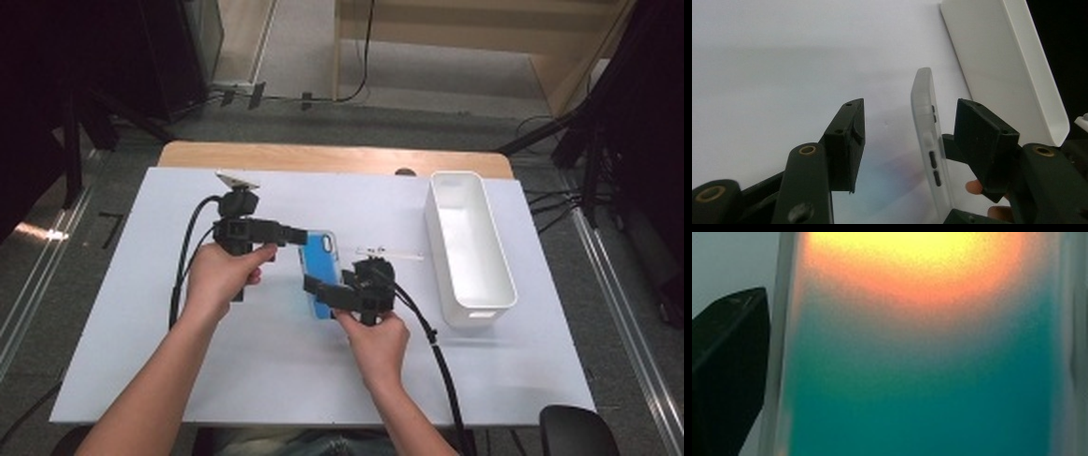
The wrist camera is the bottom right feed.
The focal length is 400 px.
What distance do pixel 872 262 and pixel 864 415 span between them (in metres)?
0.032

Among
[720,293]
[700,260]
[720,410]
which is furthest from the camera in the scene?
[700,260]

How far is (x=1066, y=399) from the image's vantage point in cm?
8.1

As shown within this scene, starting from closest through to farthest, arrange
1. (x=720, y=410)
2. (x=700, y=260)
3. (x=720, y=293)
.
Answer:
1. (x=720, y=410)
2. (x=720, y=293)
3. (x=700, y=260)

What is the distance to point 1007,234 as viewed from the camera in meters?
0.083

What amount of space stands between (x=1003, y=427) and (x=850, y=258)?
47mm

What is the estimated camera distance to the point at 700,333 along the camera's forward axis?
0.076m

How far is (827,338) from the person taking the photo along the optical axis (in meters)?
0.083

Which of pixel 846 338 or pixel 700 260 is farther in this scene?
pixel 700 260

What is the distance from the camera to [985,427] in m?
0.081

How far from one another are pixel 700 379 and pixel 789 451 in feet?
0.084

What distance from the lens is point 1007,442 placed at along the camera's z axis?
8.1 cm

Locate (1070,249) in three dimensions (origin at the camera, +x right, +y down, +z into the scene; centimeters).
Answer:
(3.9, -2.1, 8.5)

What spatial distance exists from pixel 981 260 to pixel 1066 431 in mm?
38

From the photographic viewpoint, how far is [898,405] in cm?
8.2

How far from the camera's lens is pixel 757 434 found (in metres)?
0.221

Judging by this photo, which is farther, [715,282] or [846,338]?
[715,282]

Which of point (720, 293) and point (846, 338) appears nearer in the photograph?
point (846, 338)

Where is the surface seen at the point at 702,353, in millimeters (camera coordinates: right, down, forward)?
(-32, 1, 68)

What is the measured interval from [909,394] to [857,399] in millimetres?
11

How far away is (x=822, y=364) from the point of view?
83 mm

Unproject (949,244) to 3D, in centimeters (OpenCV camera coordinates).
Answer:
(1.3, -2.1, 8.3)
